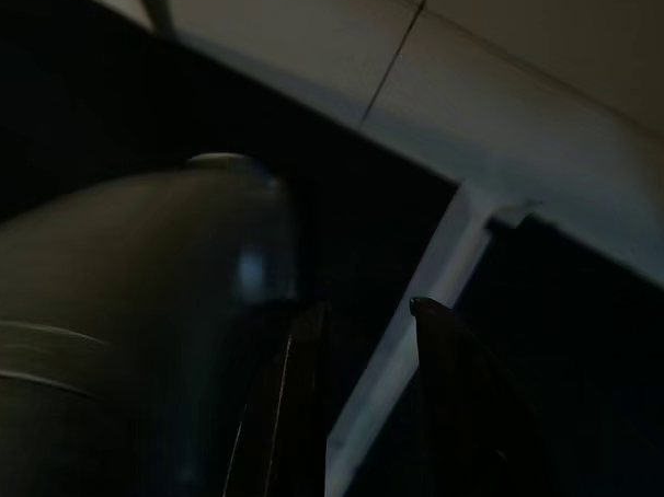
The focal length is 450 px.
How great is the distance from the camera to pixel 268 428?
72 mm

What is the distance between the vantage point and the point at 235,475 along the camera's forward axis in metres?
0.067

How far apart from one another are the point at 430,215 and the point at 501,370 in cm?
59.3

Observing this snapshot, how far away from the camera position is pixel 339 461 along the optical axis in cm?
70.1

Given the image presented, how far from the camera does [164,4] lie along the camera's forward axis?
0.639m

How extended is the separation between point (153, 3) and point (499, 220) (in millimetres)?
589

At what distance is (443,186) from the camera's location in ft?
2.140

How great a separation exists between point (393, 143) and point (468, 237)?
17.4 centimetres

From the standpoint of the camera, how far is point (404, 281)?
0.667 metres

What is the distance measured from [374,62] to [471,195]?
0.786 feet

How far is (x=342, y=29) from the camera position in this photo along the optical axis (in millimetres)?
644

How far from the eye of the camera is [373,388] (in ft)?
2.252

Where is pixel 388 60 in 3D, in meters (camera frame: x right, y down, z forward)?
(0.082, -0.274, 0.647)

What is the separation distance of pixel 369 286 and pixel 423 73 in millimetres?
321

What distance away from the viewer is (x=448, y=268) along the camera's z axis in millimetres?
660

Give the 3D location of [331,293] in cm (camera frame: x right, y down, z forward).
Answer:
(-0.1, 6.8, 67.3)

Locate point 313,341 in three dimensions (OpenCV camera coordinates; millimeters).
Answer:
(-3, 18, 86)

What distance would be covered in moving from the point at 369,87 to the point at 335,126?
7.5 cm
